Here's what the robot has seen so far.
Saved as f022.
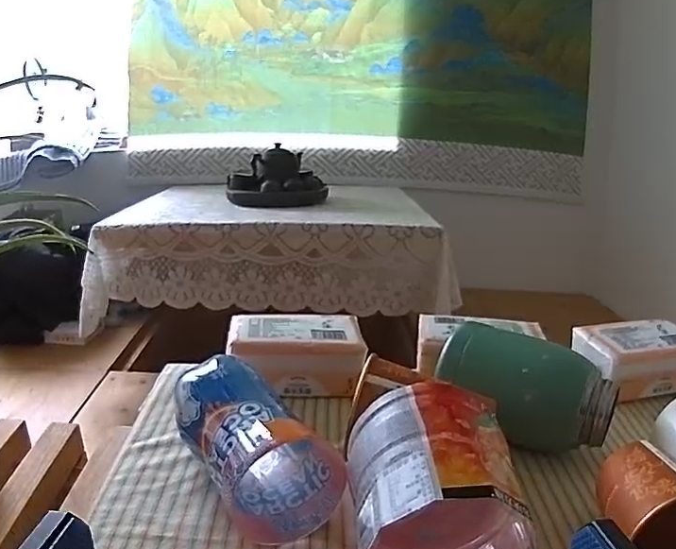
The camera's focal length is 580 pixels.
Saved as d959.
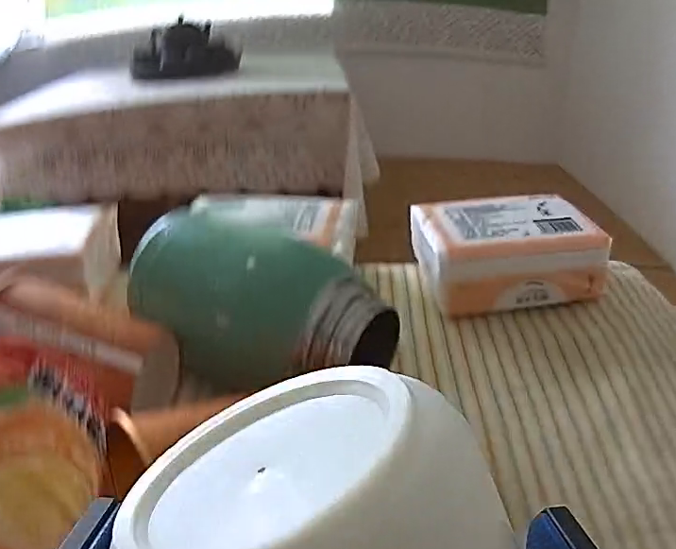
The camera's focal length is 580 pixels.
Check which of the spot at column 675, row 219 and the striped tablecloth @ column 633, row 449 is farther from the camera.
My answer is the spot at column 675, row 219.

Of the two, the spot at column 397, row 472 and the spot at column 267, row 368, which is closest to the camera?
That's the spot at column 397, row 472.

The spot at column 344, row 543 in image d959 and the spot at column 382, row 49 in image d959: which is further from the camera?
The spot at column 382, row 49 in image d959, it's more distant.

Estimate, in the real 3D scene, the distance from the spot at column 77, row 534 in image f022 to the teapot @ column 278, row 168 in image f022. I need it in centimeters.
132 centimeters or so.

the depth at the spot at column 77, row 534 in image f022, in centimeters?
About 10 centimeters.

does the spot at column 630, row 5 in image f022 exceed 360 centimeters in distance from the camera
no

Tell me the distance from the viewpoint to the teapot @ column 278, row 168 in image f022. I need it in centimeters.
About 138 centimeters from the camera.

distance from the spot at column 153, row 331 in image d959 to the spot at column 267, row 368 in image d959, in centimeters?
Looks like 5 centimeters.

